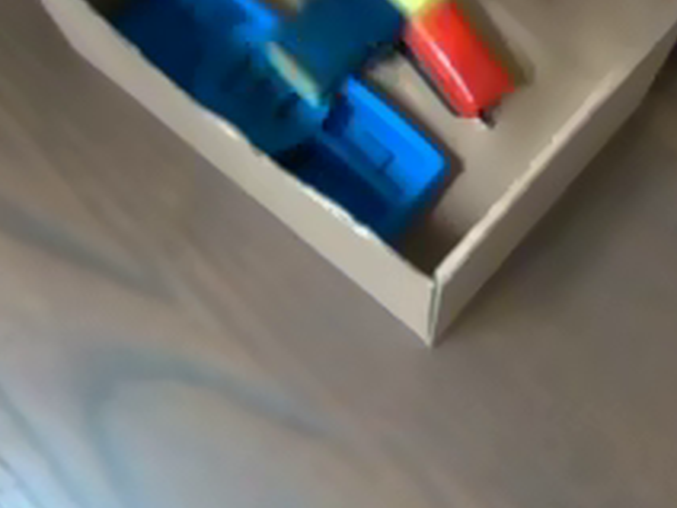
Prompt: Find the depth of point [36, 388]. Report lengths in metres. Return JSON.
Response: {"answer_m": 0.411}

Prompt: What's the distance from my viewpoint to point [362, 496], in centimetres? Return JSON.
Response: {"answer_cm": 39.2}

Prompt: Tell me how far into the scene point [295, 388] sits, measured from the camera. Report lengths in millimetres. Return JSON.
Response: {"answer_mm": 405}

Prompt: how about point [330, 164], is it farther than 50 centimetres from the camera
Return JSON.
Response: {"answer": false}

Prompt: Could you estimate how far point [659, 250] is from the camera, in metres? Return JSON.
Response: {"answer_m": 0.411}

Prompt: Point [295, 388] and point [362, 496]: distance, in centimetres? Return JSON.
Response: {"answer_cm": 5.0}

